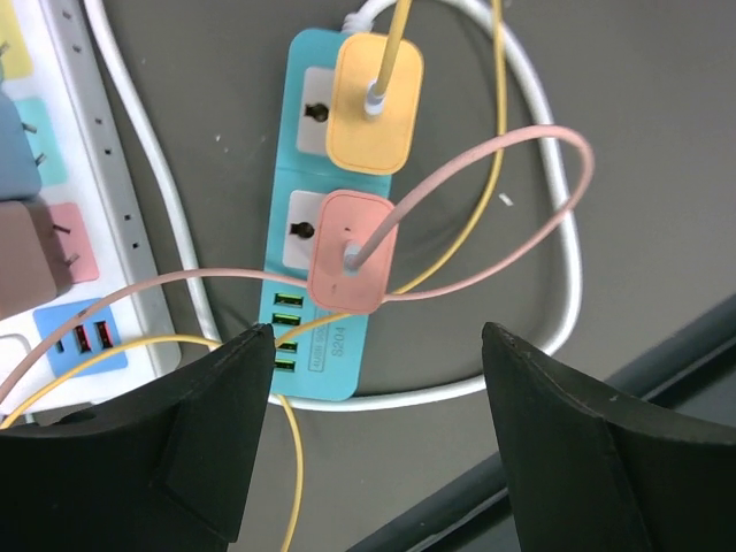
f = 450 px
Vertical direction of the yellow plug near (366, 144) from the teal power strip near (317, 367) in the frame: up
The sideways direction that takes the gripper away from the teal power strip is right.
